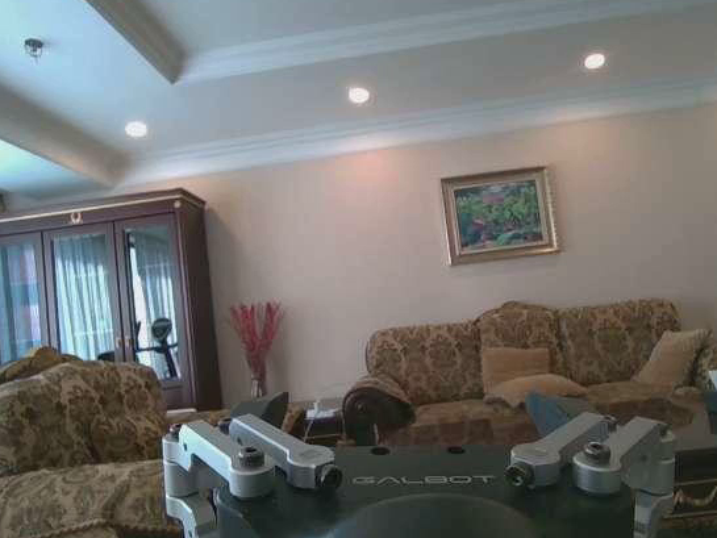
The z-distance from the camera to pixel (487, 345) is 3.4 m.
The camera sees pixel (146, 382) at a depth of 2.4 m.
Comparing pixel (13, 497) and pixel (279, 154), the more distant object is pixel (279, 154).
